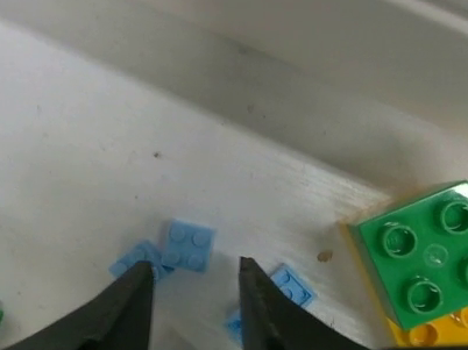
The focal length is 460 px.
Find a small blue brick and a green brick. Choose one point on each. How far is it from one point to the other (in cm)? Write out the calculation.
Small blue brick: at (188, 250), depth: about 16.6 cm
Green brick: at (431, 256), depth: about 12.1 cm
Difference across the image: about 6.7 cm
Depth difference = 16.6 - 12.1 = 4.5 cm
Distance = sqrt(difference across the image^2 + depth difference^2) = sqrt(6.7^2 + 4.5^2) = 8.1 cm
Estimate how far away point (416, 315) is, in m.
0.122
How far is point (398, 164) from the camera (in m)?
0.159
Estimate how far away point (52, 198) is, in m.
0.174
